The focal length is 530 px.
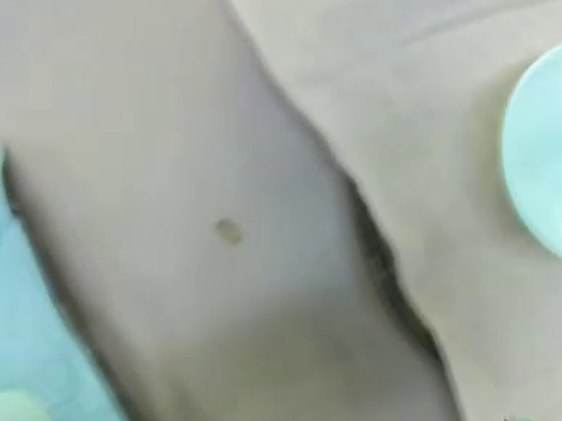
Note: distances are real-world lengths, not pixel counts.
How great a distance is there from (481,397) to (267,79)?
8.29 inches

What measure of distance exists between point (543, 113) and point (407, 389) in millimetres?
172

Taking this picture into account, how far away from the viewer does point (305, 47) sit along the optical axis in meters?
0.279

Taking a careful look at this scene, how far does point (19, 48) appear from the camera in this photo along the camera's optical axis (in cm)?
28.0

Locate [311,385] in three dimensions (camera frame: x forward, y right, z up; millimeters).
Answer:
(287, 17, -99)

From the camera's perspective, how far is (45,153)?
281 mm

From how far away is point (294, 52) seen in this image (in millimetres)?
280

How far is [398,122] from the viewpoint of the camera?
0.880ft

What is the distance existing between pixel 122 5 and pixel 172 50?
4.3 centimetres

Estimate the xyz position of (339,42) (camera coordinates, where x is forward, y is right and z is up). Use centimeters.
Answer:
(27.7, 3.0, 9.2)

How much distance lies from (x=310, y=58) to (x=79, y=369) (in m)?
0.213

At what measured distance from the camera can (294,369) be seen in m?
0.286

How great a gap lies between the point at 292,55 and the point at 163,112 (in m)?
0.077

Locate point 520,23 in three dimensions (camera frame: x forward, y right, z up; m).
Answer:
(0.259, 0.130, 0.106)

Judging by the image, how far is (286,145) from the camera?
286mm

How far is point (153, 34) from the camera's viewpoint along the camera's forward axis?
283mm

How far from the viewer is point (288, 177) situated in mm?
286

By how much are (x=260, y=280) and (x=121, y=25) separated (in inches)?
6.55
